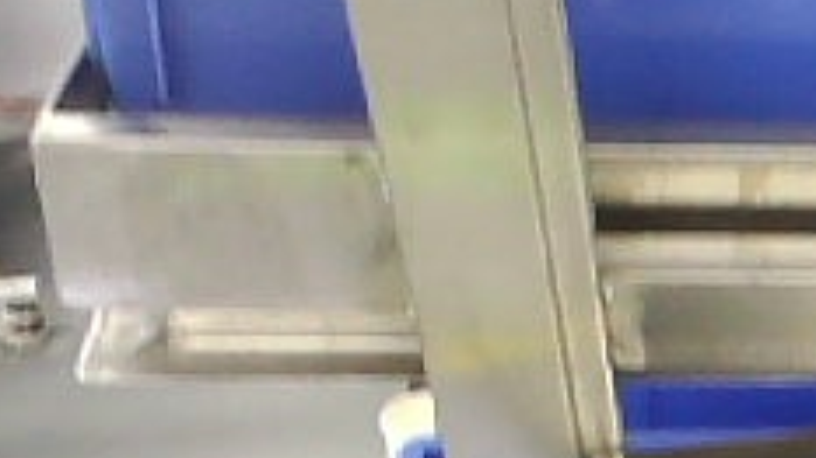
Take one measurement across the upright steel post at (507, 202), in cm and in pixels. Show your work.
True size ≈ 6.3 cm
Edges: (398, 224), (587, 187)
Size in pixels = √((587 - 398)² + (224 - 187)²) = 193 px
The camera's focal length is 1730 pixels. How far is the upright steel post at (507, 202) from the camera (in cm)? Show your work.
Depth = focal length · true size / size in pixels = 1730 · 6.3 / 193 = 56.5 cm
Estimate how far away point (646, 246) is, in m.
0.60
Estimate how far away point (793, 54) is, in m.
0.64
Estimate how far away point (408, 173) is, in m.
0.56
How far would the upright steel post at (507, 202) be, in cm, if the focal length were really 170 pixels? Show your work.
Depth = focal length · true size / size in pixels = 170 · 6.3 / 193 = 5.5 cm
